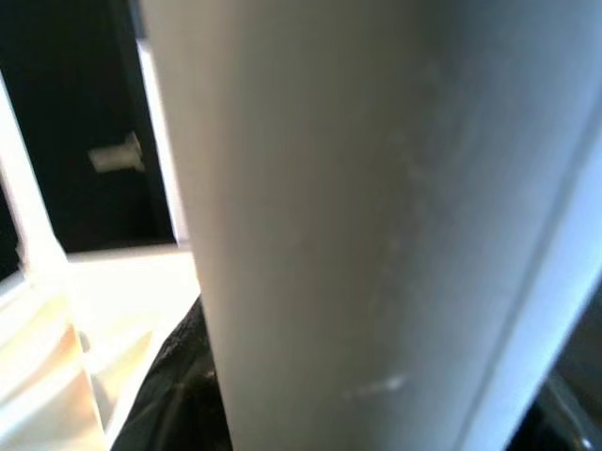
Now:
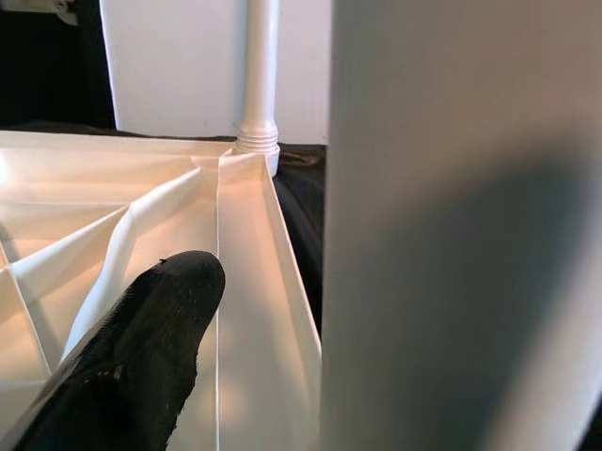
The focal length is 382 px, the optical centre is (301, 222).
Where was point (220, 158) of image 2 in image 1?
hidden
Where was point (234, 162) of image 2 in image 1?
hidden
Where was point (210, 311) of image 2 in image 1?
on the gripper
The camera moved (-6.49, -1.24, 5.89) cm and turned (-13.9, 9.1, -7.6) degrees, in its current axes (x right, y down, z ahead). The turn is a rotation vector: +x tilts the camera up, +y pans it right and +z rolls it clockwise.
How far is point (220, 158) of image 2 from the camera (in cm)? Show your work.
Match in image 1: hidden, so can't triangulate
Depth ≈ 49.6 cm
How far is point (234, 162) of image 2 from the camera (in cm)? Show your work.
Match in image 1: hidden, so can't triangulate
Depth ≈ 50.4 cm
